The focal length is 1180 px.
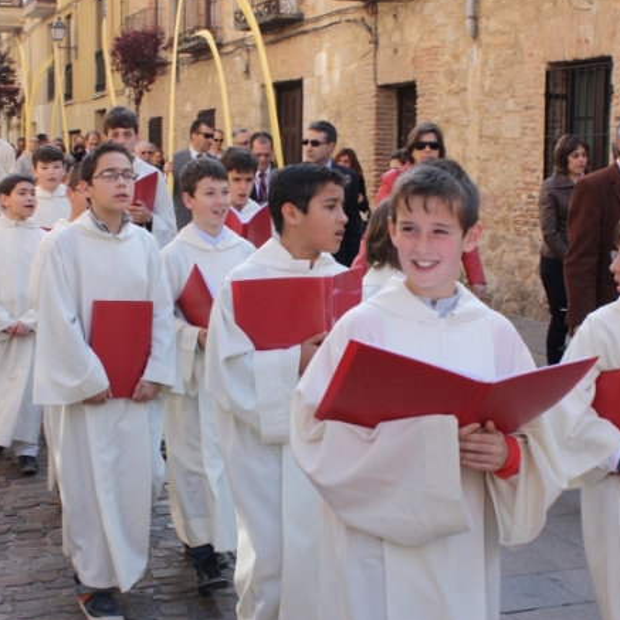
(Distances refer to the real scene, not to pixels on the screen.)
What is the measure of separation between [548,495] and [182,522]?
2680 mm

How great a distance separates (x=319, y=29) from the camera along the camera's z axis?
17.5 metres

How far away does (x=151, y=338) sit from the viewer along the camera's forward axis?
194 inches

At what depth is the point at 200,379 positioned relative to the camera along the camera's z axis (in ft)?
16.9

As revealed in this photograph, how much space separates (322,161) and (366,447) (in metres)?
6.21

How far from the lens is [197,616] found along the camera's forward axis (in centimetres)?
477

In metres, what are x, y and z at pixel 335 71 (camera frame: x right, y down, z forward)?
(0.37, -3.44, 17.12)

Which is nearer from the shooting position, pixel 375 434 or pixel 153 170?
pixel 375 434

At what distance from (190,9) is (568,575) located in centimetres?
1959

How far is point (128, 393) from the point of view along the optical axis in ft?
15.9

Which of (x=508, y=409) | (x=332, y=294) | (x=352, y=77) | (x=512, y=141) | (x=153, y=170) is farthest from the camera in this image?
(x=352, y=77)

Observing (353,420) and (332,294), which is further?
(332,294)

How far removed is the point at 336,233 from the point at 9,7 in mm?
38516

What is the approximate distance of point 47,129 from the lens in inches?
1507

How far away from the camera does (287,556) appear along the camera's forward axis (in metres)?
3.68

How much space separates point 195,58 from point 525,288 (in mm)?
12858

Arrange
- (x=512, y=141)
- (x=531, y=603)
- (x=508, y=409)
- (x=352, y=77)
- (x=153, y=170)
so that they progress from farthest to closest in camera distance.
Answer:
(x=352, y=77) → (x=512, y=141) → (x=153, y=170) → (x=531, y=603) → (x=508, y=409)

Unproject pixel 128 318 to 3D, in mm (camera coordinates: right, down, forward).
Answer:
(-753, 35, 4883)

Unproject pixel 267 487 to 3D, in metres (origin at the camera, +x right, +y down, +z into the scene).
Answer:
(-0.14, 0.57, 3.78)

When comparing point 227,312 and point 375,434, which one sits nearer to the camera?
point 375,434

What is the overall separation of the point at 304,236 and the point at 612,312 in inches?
39.9

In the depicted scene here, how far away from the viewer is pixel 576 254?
5950 millimetres

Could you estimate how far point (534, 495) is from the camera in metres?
2.82
